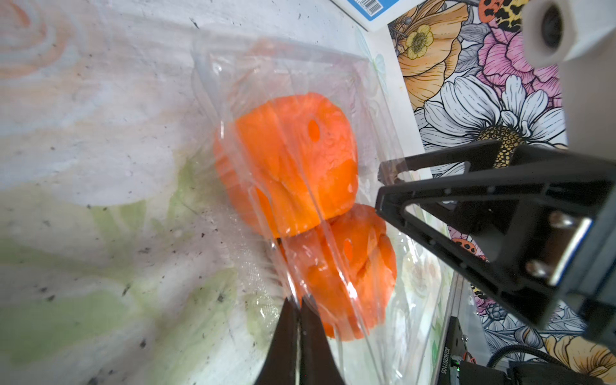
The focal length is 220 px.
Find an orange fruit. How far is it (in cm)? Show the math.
Position in the image: (300, 119)
Endpoints: (263, 104), (318, 223)
Size in the image = √((318 - 263)² + (223 - 104)²) = 131 px
Physical size ≈ 6.2 cm
Depth = focal length · physical size / size in the image = 220 · 6.2 / 131 = 10.4 cm
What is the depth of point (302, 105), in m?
0.115
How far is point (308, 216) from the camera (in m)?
0.107
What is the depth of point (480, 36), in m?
0.435
